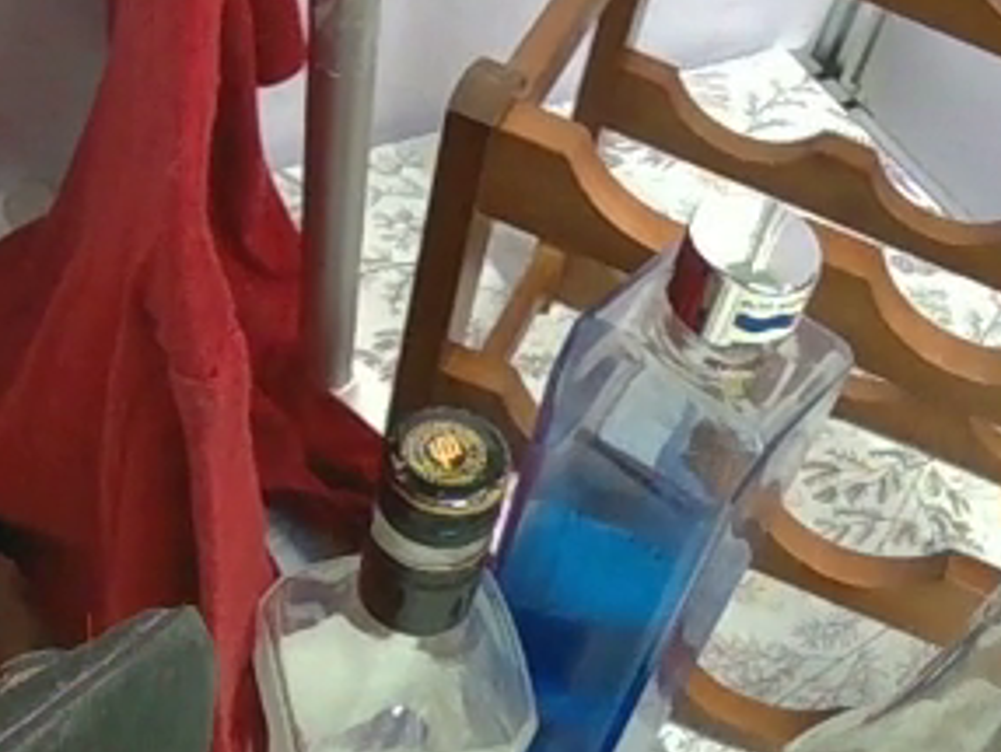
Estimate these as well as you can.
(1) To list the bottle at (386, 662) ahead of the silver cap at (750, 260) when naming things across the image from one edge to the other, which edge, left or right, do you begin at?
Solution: left
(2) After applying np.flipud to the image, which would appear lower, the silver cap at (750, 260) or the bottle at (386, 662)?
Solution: the silver cap
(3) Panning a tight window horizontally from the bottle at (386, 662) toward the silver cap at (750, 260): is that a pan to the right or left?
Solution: right
